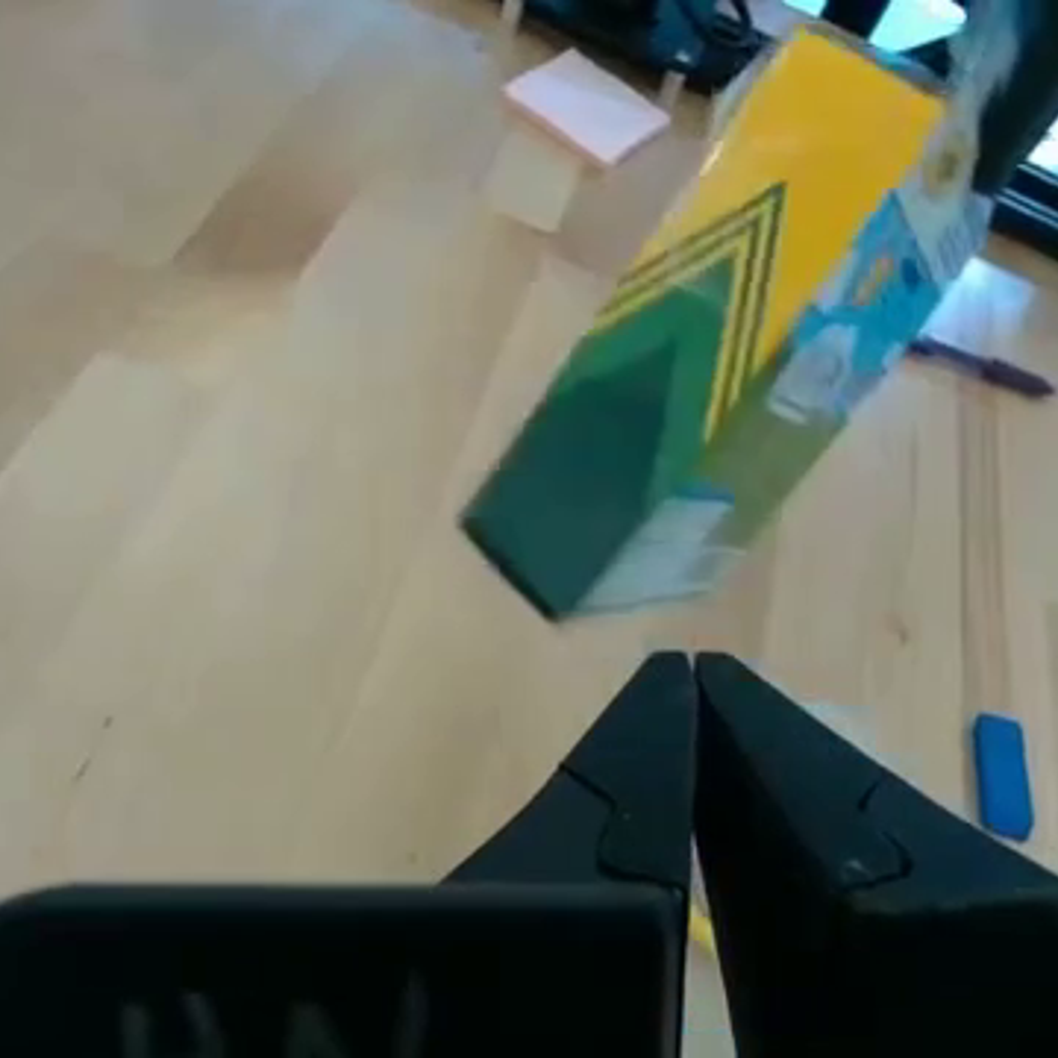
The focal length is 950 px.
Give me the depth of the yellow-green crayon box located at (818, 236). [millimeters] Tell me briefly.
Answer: The z-distance from the camera to the yellow-green crayon box located at (818, 236) is 144 mm.
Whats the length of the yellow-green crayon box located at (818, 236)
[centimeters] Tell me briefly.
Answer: The longest side of the yellow-green crayon box located at (818, 236) is approximately 10.5 cm.
